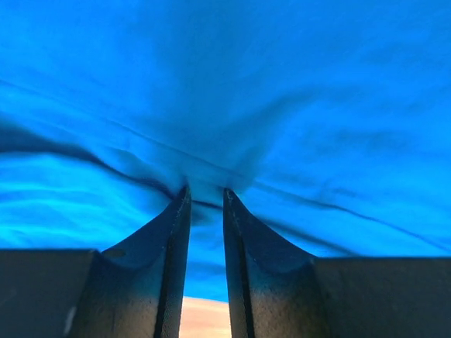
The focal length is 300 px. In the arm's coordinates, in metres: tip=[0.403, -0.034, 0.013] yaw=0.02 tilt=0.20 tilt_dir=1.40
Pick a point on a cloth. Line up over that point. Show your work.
Cloth: at (115, 86)
Where the gripper would land: (205, 190)
Error right in the picture ≈ -0.036 m
Error up in the picture ≈ 0.055 m
Picture right, in the arm's axes = (cos(yaw), sin(yaw)) = (cos(0.02), sin(0.02)) = (1.000, 0.020)
Picture up, in the arm's axes = (-sin(yaw), cos(yaw)) = (-0.020, 1.000)
Move = error right × picture right + error up × picture up = -0.036 × (1.000, 0.020) + 0.055 × (-0.020, 1.000) = (-0.037, 0.054) m
New position = tip + move = (0.403, -0.034) + (-0.037, 0.054) = (0.366, 0.020) m
Distance to move = √((-0.037)² + 0.054²) = 0.065 m
Lined up already (within 0.02 m)? 0.065 ≥ 0.02, so no
